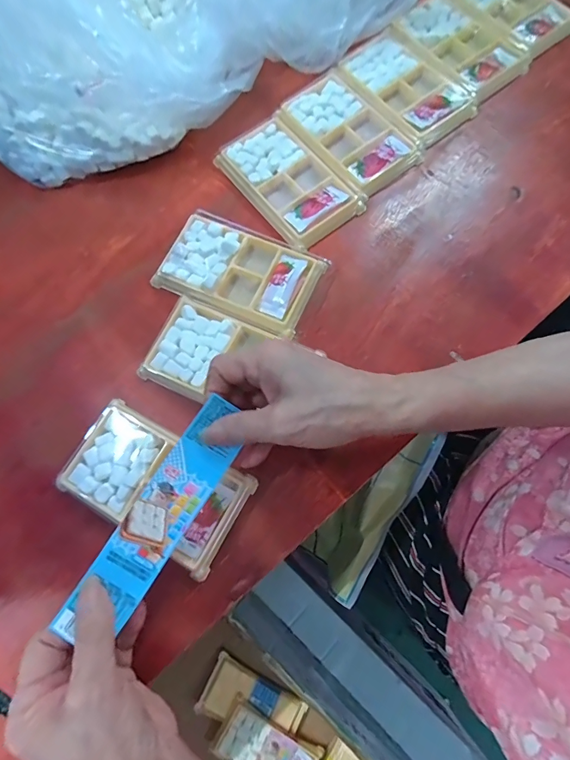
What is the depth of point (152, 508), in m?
0.254
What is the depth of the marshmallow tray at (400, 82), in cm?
40.1
